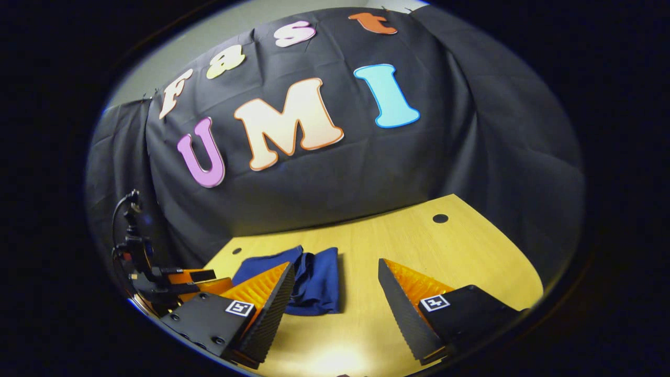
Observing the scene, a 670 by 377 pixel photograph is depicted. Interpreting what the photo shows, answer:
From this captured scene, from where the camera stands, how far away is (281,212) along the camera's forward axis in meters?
0.660

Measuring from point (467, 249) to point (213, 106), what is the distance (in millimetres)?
1043

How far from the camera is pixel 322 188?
0.611 m

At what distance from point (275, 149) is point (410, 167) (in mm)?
491

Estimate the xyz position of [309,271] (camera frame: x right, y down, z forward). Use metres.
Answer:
(-0.072, 0.236, 0.394)

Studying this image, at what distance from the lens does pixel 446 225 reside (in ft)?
1.468

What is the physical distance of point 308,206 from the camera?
2.120 feet

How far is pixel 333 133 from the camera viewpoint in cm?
53.2

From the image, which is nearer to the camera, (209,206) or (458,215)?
(458,215)

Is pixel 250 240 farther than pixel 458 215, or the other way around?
pixel 250 240

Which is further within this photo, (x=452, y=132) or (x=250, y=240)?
(x=250, y=240)

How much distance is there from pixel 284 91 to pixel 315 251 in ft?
2.118

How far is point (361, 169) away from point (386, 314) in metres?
0.501

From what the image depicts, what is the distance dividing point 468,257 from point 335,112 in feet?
2.080

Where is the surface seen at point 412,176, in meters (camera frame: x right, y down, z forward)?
(0.284, -0.067, 0.581)

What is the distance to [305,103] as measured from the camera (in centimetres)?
48.8

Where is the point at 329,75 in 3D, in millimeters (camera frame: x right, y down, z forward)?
(-23, -452, 440)

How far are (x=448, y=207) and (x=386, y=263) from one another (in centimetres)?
55.2

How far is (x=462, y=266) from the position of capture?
0.280 m

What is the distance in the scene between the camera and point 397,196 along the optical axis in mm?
616

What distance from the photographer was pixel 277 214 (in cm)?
66.6
